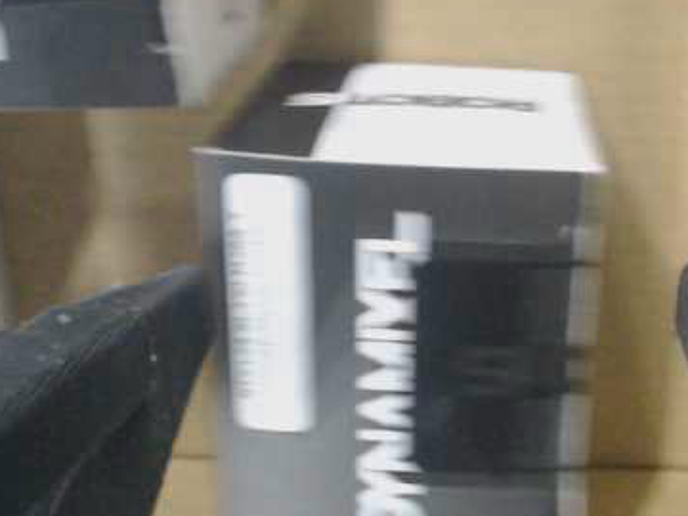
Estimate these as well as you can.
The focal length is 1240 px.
How far is the box @ [408, 322] away from point [616, 341]?
6.2 cm
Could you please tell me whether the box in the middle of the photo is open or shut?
It looks shut.
What's nearer the camera in this picture, point [312, 205] or point [471, 4]?
point [312, 205]
Point [71, 106] and point [616, 341]: which of them is farther from the lens?
point [616, 341]
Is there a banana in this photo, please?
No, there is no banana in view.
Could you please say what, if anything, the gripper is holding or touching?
The dark finger on the left seems to be next to or touching a black and white box, but the blur makes contact hard to confirm.
